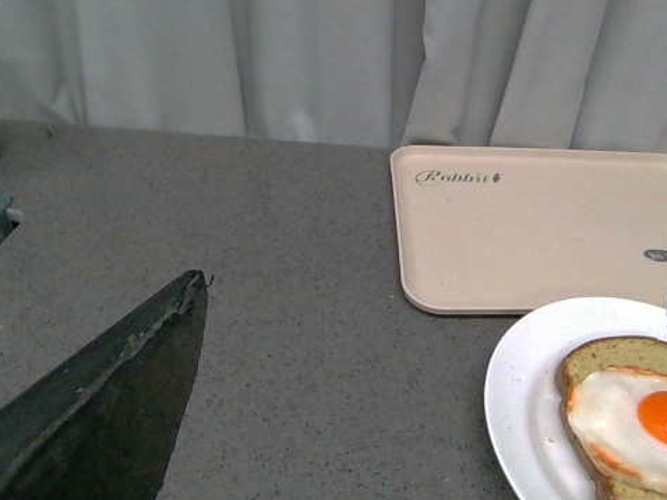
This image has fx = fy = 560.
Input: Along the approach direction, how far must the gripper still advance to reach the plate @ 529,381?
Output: 19.3 centimeters
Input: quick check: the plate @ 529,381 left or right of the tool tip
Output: right
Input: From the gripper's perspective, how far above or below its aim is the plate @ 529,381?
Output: down: 24.8 centimeters
